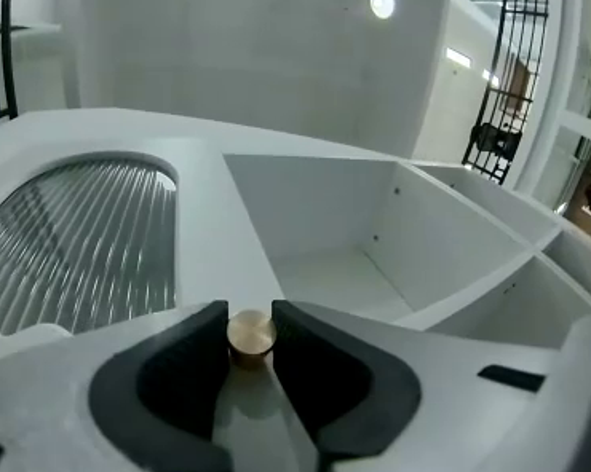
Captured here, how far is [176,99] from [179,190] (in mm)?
4673

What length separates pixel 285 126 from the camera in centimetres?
475.3

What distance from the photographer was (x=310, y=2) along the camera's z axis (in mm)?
3180

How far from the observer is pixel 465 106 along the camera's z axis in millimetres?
5376

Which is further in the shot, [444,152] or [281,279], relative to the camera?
[444,152]

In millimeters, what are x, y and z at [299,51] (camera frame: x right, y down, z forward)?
(209, -3492, 3798)

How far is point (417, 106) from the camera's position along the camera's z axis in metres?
4.631

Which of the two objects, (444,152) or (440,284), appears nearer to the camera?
(440,284)

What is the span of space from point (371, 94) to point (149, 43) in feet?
15.103

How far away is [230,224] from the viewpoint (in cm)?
15.8

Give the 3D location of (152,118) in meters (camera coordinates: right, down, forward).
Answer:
(-0.968, -0.785, 1.321)

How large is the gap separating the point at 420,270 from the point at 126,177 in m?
0.537

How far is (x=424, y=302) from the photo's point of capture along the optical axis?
19.42 inches

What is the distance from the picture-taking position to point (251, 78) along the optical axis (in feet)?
12.706

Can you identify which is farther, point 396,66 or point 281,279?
point 396,66

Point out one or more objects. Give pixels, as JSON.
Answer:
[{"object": "ribbed glass panel", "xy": [66, 247]}, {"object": "small round wooden knob", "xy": [251, 335]}]

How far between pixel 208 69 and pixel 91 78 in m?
2.038

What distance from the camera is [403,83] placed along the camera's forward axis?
175.46 inches
